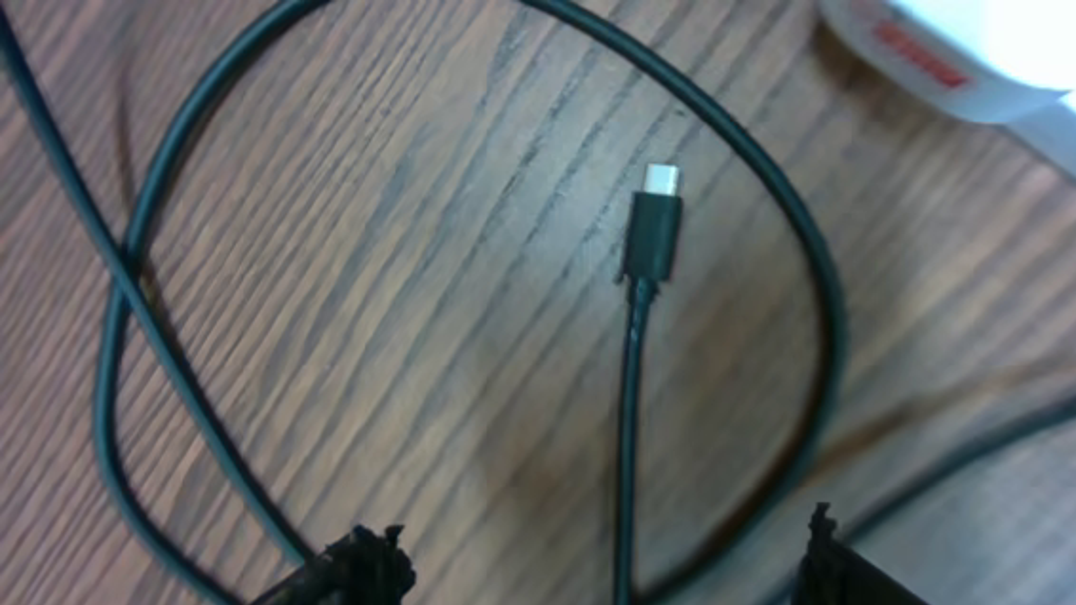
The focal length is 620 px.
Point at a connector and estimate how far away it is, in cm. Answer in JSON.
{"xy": [653, 231], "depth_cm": 14.7}
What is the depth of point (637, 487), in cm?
16.0
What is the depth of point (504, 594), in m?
0.168
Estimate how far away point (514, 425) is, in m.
0.162
